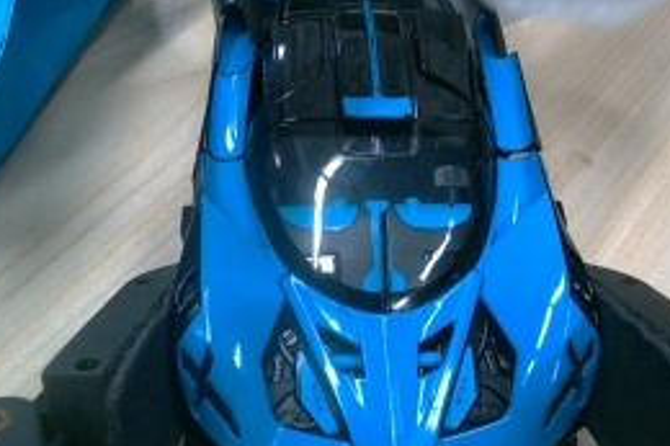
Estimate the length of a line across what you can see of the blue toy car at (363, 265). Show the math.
Physical span ≈ 6.5 cm
Edges: (185, 241), (594, 297)
Span in the image = sqrt((594 - 185)^2 + (297 - 241)^2) = 413 px
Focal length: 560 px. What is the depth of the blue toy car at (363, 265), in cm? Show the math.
Depth = focal length * physical span / span in the image = 560 * 6.5 / 413 = 8.8 cm
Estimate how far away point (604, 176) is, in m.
0.13
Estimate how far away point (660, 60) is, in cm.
15.4
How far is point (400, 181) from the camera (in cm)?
9.5
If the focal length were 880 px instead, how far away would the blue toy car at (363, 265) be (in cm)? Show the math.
Depth = focal length * physical span / span in the image = 880 * 6.5 / 413 = 13.8 cm
